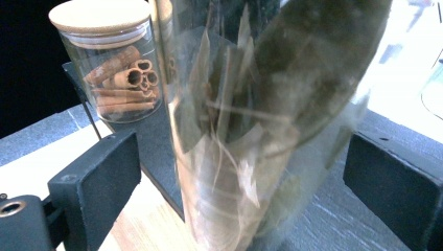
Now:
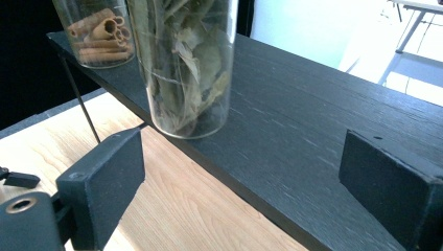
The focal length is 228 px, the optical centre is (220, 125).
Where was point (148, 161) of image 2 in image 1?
hidden
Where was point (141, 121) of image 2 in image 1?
hidden
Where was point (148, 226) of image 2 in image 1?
out of view
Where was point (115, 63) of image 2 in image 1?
[138, 113]
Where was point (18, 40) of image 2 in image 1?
[41, 40]
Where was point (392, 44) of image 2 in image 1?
[428, 50]
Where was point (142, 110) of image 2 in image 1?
[172, 197]
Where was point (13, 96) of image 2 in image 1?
[34, 95]
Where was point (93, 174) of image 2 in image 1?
on the gripper
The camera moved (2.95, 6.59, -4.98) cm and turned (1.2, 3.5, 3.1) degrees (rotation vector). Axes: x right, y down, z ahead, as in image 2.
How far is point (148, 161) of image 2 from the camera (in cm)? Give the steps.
Same point in image 1: hidden, so can't triangulate
Depth ≈ 42.2 cm
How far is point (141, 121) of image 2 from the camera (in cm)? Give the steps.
Same point in image 1: hidden, so can't triangulate
Depth ≈ 50.2 cm
